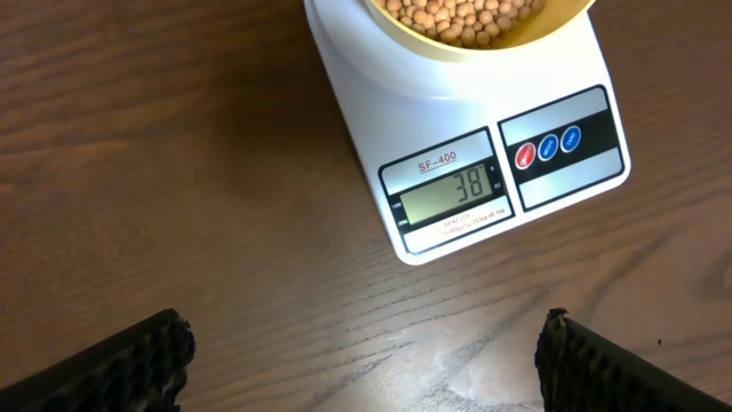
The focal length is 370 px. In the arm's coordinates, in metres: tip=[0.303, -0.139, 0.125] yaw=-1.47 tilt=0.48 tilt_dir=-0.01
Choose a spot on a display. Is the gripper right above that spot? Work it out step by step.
Display: pixel (459, 189)
Where the gripper would land: (354, 265)
Gap right in the picture ≈ 0.059 m
Gap up in the picture ≈ 0.046 m
Picture right, in the arm's axes = (cos(yaw), sin(yaw)) = (cos(-1.47), sin(-1.47)) = (0.101, -0.995)
Picture up, in the arm's axes = (-sin(yaw), cos(yaw)) = (0.995, 0.101)
Move = gap right · picture right + gap up · picture up = 0.059 · (0.101, -0.995) + 0.046 · (0.995, 0.101) = (0.052, -0.054) m
New position = tip + move = (0.303, -0.139) + (0.052, -0.054) = (0.355, -0.193) m
Distance to move = √(0.052² + (-0.054)²) = 0.075 m
Lined up (within 0.02 m)? 0.075 ≥ 0.02, so no
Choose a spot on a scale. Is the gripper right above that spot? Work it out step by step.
Scale: pixel (488, 137)
Where the gripper would land: (354, 265)
Gap right in the picture ≈ 0.075 m
Gap up in the picture ≈ 0.075 m
Picture right, in the arm's axes = (cos(yaw), sin(yaw)) = (cos(-1.47), sin(-1.47)) = (0.101, -0.995)
Picture up, in the arm's axes = (-sin(yaw), cos(yaw)) = (0.995, 0.101)
Move = gap right · picture right + gap up · picture up = 0.075 · (0.101, -0.995) + 0.075 · (0.995, 0.101) = (0.082, -0.067) m
New position = tip + move = (0.303, -0.139) + (0.082, -0.067) = (0.385, -0.206) m
Distance to move = √(0.082² + (-0.067)²) = 0.106 m
Lined up (within 0.02 m)? 0.106 ≥ 0.02, so no
